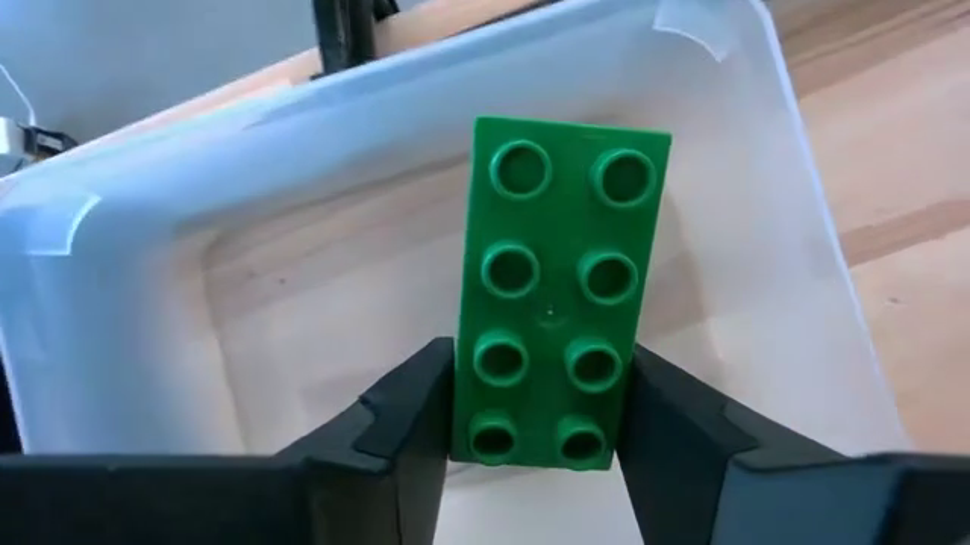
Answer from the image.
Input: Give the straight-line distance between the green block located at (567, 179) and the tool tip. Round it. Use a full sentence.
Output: The separation between the fingertips and the green block located at (567, 179) measures 2 inches.
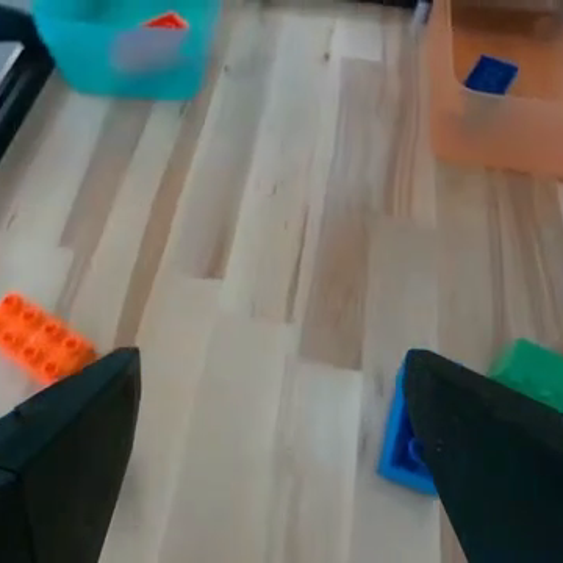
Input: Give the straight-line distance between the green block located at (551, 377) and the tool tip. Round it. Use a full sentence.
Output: The separation between the fingertips and the green block located at (551, 377) measures 9 inches.
